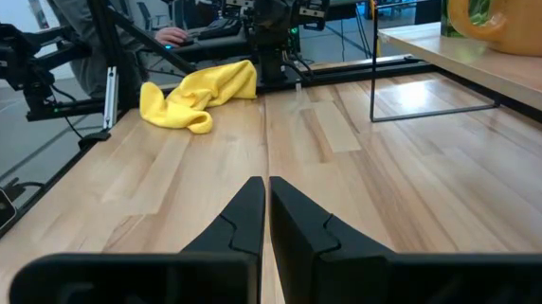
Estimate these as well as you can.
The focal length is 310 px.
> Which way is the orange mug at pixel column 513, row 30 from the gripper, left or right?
right
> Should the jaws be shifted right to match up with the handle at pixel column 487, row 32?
yes
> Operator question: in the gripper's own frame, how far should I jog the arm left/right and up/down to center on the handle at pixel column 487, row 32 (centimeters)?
right by 20.1 cm / up by 4.6 cm
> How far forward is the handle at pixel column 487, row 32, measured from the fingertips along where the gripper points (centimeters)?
approx. 18.2 cm
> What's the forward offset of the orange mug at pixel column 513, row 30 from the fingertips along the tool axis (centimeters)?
approx. 17.5 cm
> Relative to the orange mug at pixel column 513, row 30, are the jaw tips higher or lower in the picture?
lower
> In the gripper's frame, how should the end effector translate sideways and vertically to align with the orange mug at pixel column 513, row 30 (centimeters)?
right by 21.6 cm / up by 4.8 cm
